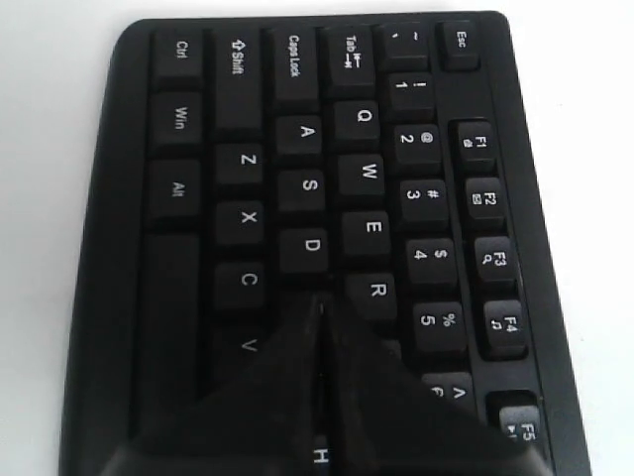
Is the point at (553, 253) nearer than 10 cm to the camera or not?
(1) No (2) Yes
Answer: 1
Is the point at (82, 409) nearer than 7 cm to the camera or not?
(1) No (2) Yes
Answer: 1
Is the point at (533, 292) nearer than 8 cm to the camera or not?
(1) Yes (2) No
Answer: 2
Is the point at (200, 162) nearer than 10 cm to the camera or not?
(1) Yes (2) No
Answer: 2
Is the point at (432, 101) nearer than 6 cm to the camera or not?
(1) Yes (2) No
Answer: 2
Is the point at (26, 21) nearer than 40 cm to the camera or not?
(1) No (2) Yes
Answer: 2
